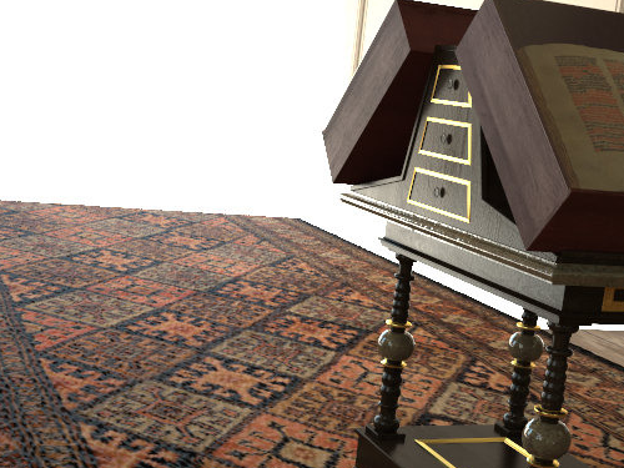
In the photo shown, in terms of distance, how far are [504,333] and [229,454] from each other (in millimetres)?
3473

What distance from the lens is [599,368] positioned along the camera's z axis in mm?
6991

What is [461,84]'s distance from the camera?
3775 mm

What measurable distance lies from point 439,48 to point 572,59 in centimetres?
67

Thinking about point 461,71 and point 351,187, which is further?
point 351,187

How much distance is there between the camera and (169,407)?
5288 millimetres

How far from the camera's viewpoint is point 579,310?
3.38m

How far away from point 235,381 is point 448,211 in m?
2.37

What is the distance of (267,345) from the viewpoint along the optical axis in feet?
22.0

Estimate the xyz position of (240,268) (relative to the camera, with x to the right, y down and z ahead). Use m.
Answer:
(-0.59, 0.29, 9.16)

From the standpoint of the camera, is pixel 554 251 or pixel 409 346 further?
pixel 409 346

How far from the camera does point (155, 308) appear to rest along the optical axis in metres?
7.35

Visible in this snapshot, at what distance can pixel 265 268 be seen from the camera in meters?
9.27

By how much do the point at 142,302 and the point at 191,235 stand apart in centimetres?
323

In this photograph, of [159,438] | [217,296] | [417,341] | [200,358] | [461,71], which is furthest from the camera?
[217,296]

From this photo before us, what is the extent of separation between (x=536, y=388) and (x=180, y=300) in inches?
104

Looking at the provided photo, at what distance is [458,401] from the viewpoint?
233 inches

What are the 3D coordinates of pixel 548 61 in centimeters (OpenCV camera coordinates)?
(71, -52, 331)

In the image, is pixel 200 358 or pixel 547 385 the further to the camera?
pixel 200 358

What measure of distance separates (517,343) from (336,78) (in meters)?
16.6

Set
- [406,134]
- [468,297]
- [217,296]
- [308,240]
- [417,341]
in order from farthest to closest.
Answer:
[308,240], [468,297], [217,296], [417,341], [406,134]

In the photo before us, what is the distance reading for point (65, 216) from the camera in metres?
11.0

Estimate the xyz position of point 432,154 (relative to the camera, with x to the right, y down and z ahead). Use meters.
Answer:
(0.43, -0.28, 3.94)
